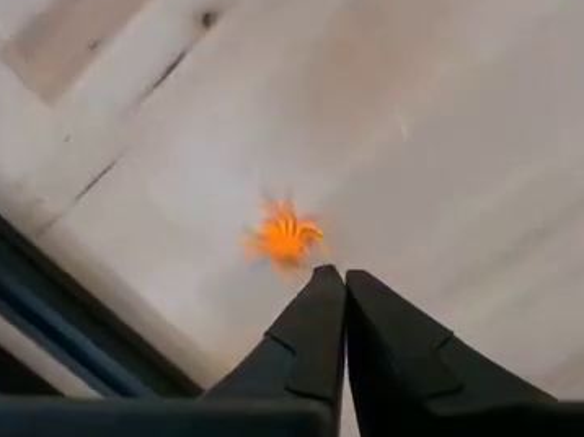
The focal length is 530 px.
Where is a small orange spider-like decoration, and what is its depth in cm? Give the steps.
Location: (284, 240)
Edges: (261, 224), (309, 252)
Size in pixels = √((309 - 261)² + (252 - 224)²) = 56 px
True size ≈ 2.0 cm
Distance = focal length · true size / size in pixels = 530 · 2.0 / 56 = 18.9 cm
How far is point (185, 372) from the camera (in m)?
0.22
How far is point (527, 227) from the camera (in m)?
0.19
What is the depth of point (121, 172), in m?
0.19
